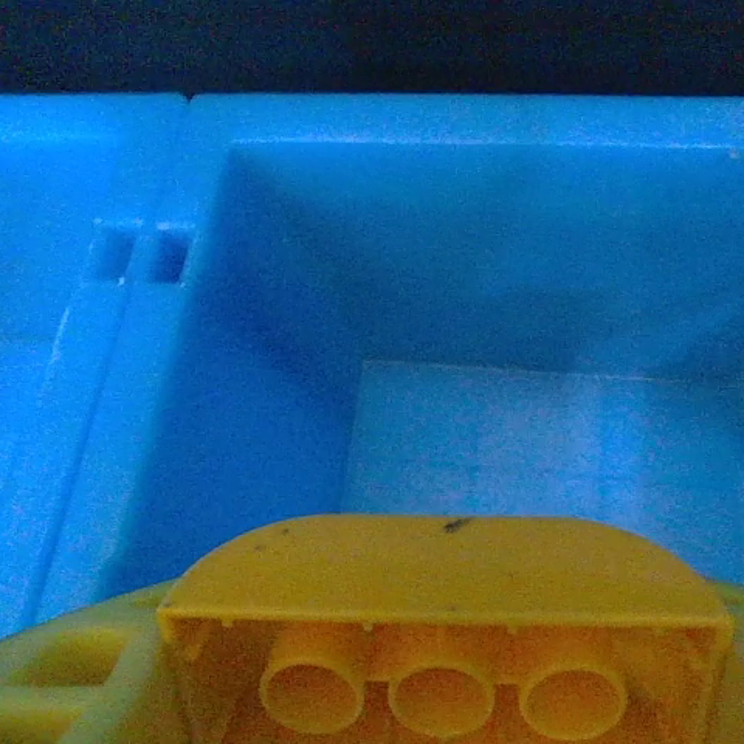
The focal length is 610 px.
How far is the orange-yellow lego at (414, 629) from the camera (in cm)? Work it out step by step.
Actual size ≈ 6.2 cm
Edge pixels: (157, 629), (733, 629)
Size in pixels = 733 - 157 = 576 px
Distance = focal length × actual size / size in pixels = 610 × 6.2 / 576 = 6.6 cm
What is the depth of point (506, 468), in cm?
19.7
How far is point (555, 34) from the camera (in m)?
0.153
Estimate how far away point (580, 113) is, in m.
0.112
